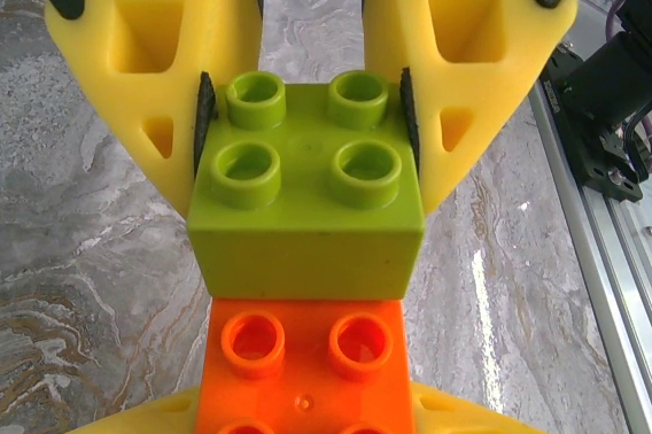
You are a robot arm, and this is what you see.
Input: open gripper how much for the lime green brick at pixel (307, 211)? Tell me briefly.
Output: roughly 1.2in
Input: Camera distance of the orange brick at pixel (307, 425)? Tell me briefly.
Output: Its depth is about 2.5in.
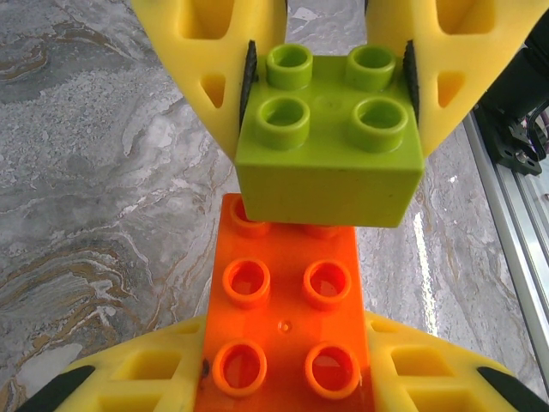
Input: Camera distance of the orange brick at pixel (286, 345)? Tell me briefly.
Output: Its depth is about 2.5in.
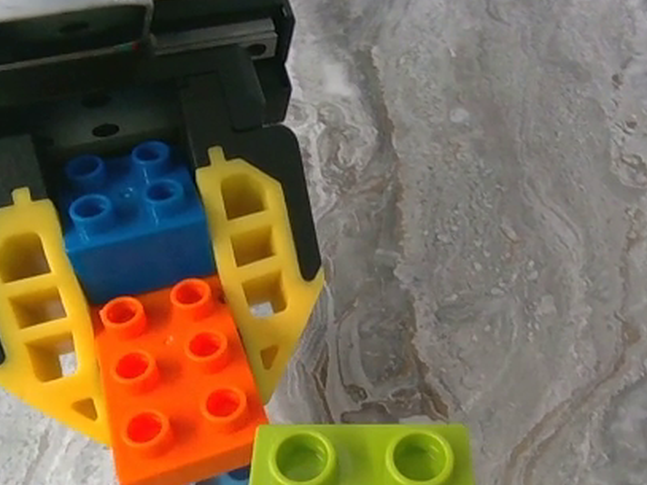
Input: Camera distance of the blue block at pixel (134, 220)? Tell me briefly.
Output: Its depth is about 5.6in.
